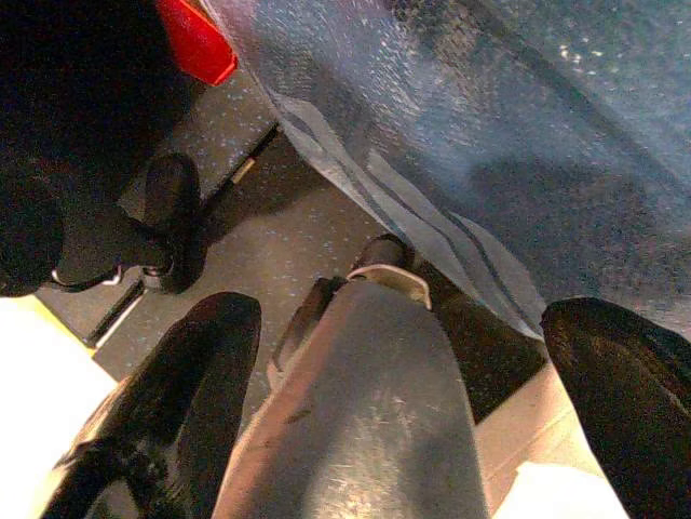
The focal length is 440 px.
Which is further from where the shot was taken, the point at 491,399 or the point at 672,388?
the point at 491,399

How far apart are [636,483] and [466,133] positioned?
10.0 centimetres

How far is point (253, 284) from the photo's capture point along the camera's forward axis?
1.985 ft

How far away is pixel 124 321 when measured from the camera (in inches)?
24.70

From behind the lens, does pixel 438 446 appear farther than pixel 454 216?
No

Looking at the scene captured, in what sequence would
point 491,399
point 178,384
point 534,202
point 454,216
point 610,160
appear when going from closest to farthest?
point 178,384
point 610,160
point 534,202
point 454,216
point 491,399

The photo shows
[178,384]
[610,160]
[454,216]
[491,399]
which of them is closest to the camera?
[178,384]

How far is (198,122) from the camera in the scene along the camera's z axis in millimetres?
573

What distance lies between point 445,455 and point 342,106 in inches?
5.78

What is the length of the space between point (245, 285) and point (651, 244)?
53.9cm

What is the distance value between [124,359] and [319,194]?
1.228 ft

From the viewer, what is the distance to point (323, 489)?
0.095 meters

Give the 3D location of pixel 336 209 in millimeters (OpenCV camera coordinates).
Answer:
(-13, -61, 576)

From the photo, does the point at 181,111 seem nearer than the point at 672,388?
No

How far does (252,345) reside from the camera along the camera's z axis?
3.75 inches

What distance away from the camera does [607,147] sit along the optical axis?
0.324 ft

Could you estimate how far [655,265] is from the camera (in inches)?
4.85

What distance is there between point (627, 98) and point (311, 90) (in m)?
0.152

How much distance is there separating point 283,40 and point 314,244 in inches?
15.88

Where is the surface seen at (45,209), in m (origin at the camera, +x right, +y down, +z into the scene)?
(-0.206, -0.032, 0.298)

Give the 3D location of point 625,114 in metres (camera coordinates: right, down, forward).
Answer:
(0.056, -0.028, 0.086)

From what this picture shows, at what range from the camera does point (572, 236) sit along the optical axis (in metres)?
0.143

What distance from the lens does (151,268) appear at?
0.557 m
